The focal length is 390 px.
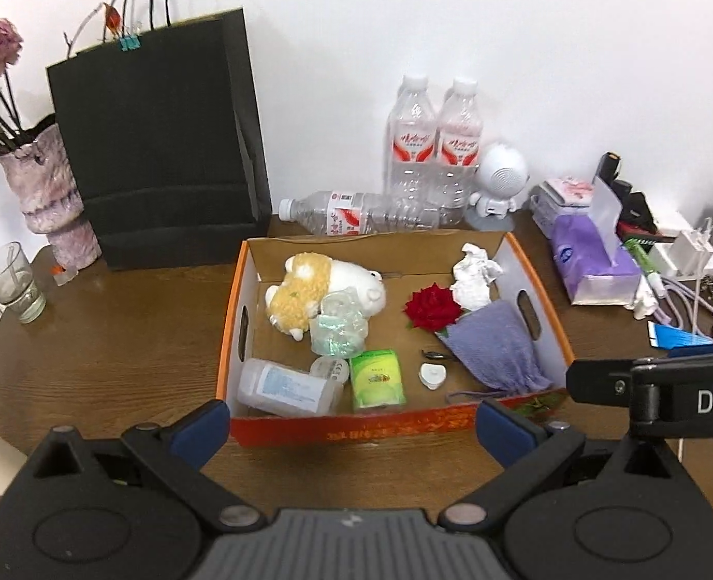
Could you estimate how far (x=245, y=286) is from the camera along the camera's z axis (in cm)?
42.4

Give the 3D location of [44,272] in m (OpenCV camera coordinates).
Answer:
(-0.553, -0.038, 0.522)

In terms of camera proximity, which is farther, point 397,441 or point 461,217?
point 461,217

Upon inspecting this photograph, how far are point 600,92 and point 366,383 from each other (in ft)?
1.866

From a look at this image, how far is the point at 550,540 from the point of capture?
0.153 ft

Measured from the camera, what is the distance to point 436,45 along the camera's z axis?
1.428 feet

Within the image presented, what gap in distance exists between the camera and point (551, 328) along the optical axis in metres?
0.368

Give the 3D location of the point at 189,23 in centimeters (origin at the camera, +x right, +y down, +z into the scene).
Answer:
(-17.2, -28.0, 30.4)

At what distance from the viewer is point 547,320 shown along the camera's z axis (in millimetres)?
379

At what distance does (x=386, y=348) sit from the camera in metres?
0.426

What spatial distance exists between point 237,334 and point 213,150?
21.5 cm

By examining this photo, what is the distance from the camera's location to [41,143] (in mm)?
364

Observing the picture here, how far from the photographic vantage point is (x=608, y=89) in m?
0.463

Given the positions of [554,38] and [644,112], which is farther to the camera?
[644,112]

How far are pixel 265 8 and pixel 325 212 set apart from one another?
29.6 centimetres

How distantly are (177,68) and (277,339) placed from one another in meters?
0.330

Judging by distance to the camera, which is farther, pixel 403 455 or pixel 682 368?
pixel 403 455

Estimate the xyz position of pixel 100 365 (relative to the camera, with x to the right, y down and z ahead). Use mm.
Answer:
(-321, 91, 401)

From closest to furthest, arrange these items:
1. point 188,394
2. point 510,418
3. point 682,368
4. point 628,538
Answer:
point 628,538, point 682,368, point 510,418, point 188,394

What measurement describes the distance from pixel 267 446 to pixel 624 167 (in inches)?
28.87

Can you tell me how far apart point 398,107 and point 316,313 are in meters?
0.294

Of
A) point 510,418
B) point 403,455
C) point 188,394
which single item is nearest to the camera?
point 510,418

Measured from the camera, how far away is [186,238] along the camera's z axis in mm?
494
